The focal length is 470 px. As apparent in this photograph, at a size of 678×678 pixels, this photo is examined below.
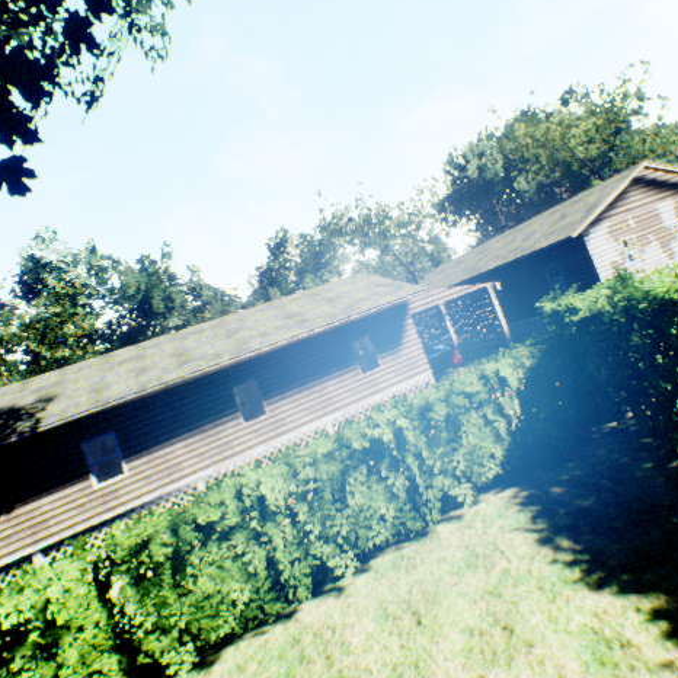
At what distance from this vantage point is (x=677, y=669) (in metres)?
4.27

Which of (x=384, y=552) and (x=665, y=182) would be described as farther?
(x=665, y=182)

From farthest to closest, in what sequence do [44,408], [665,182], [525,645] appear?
1. [665,182]
2. [44,408]
3. [525,645]

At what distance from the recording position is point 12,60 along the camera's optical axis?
22.9ft

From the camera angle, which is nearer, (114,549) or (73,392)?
(114,549)

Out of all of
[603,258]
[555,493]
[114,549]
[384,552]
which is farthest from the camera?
[603,258]

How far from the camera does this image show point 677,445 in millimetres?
7429

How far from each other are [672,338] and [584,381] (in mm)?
2657

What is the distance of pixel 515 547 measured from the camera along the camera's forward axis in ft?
23.3

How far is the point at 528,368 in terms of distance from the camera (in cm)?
950

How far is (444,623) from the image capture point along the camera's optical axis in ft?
20.3

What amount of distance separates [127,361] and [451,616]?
669 inches

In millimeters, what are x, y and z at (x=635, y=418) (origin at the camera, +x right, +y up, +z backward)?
(5806, -1528, -8909)

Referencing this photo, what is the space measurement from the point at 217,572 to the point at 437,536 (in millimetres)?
3641

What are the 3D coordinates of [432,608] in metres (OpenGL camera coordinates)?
(1.29, -3.58, -6.55)

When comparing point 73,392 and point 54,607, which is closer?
point 54,607

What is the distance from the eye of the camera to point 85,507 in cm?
1642

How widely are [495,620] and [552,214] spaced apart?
25153mm

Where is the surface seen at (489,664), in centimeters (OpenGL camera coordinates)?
(164, -346, -526)

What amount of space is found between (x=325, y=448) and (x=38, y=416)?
1230cm

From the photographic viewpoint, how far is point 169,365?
58.3 ft

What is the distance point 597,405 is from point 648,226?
55.8ft

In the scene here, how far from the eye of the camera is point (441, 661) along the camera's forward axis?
560 centimetres
